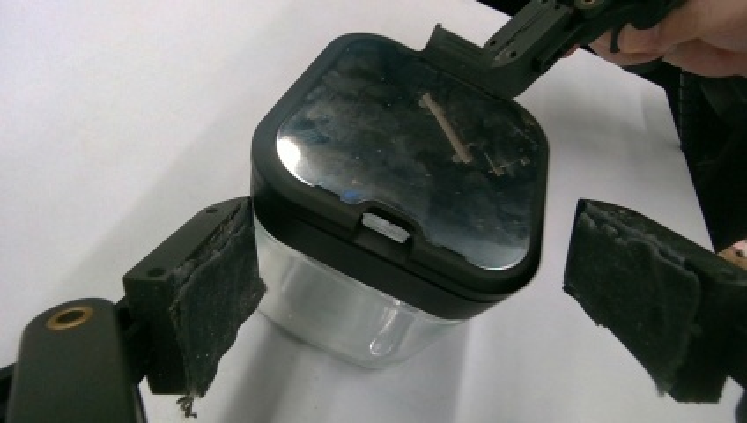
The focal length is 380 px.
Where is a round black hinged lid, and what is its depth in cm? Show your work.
Location: (400, 157)
Edge pixels: (273, 109), (537, 241)
Span in pixels = √((537 − 273)² + (241 − 109)²) = 295 px
Real span ≈ 7.3 cm
Distance from the camera = focal length × real span / span in pixels = 380 × 7.3 / 295 = 9.4 cm
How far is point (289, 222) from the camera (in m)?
0.086
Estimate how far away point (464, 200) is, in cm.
9.3
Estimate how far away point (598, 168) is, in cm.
27.0
